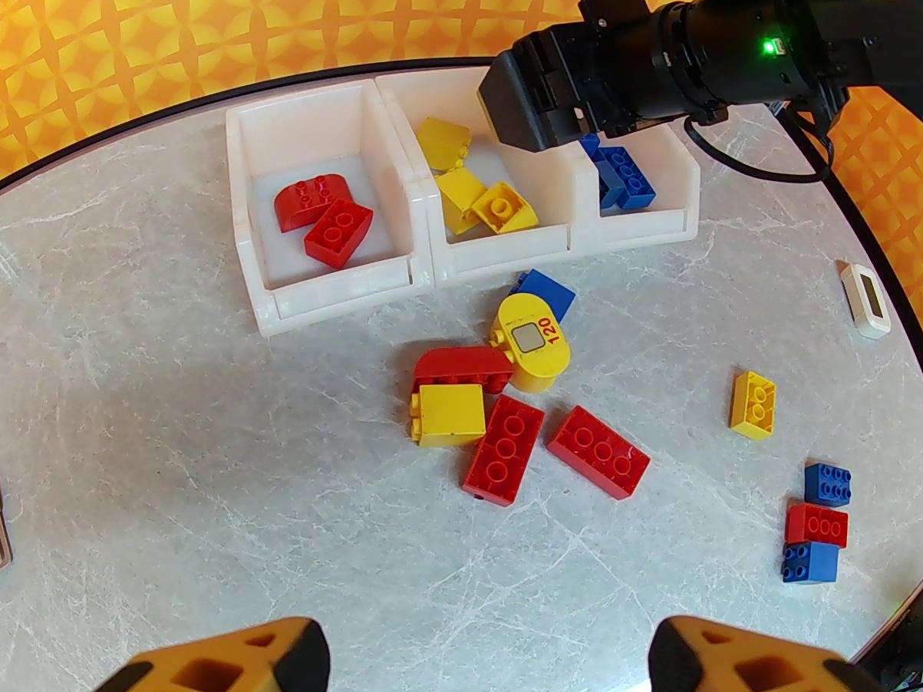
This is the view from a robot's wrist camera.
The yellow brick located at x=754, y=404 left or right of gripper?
Right.
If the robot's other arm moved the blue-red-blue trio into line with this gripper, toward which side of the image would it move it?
Left.
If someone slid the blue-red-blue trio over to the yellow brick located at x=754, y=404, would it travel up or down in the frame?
Up.
